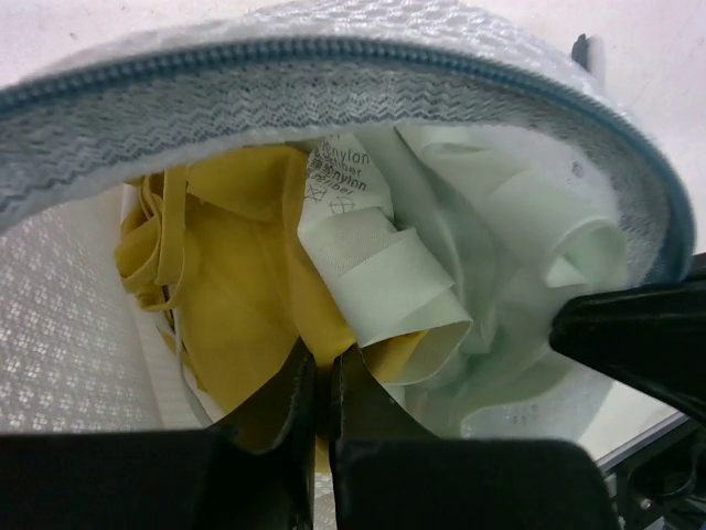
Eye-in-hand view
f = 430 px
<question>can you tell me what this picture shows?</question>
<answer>a black gripper is reaching into an open white mesh bag with a blue zipper, which holds mustard yellow and pale green fabric items.</answer>
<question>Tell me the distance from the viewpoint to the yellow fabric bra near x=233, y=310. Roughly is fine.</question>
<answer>~14 centimeters</answer>
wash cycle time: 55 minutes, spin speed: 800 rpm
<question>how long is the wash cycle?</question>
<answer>the wash cycle is 55 minutes long.</answer>
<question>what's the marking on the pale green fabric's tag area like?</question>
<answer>small printed text and care symbols</answer>
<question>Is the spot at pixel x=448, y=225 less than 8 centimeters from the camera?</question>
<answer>no</answer>
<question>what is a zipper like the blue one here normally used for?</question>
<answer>it's used for opening and closing something, like a bag.</answer>
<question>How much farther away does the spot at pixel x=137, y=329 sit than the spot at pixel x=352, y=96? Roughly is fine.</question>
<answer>~13 centimeters</answer>
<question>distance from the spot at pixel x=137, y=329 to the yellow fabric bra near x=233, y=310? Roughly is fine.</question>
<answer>~8 centimeters</answer>
